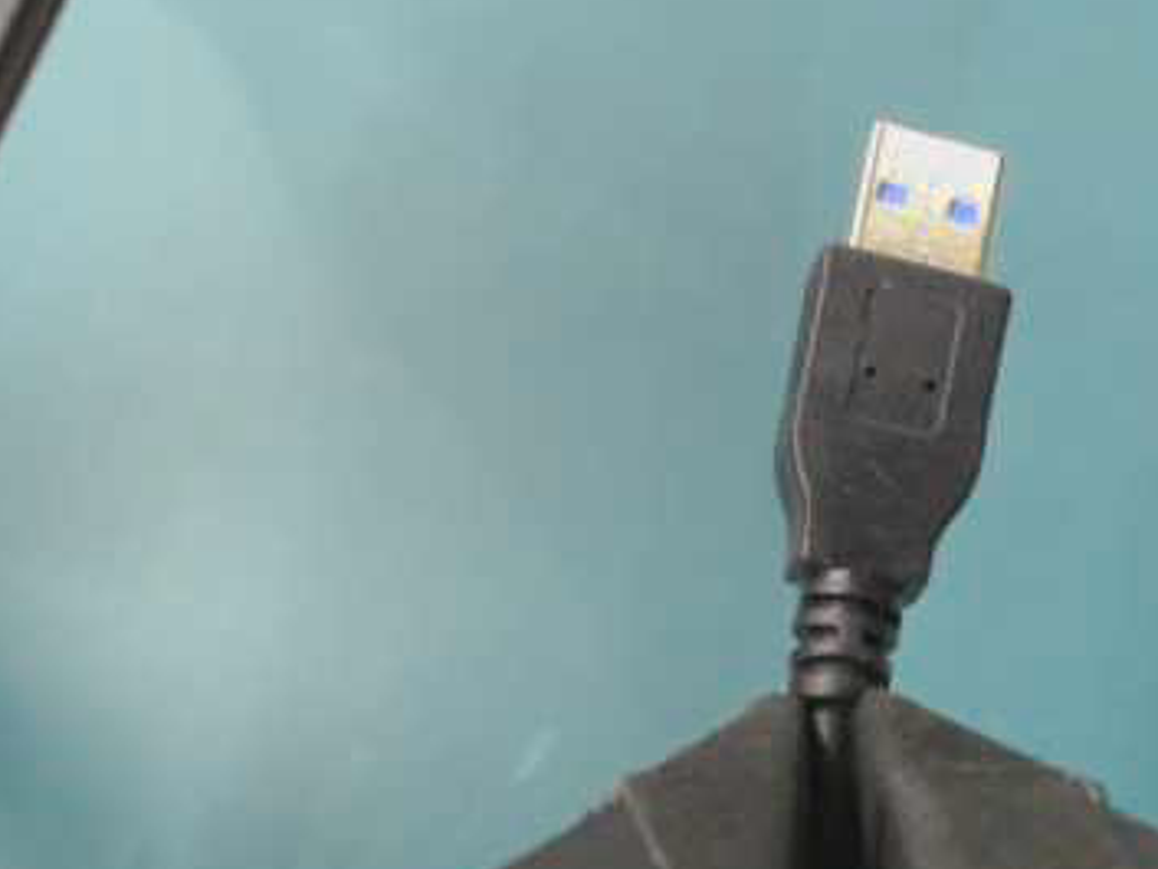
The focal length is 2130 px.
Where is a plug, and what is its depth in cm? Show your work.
Location: (893, 411)
Endpoints: (835, 699), (937, 137)
Size in the image = √((937 − 835)² + (699 − 137)²) = 571 px
Real size ≈ 4.6 cm
Distance from the camera = focal length × real size ÷ size in the image = 2130 × 4.6 ÷ 571 = 17.2 cm
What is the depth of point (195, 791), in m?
0.250
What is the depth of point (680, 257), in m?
0.272
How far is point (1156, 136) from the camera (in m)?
0.275
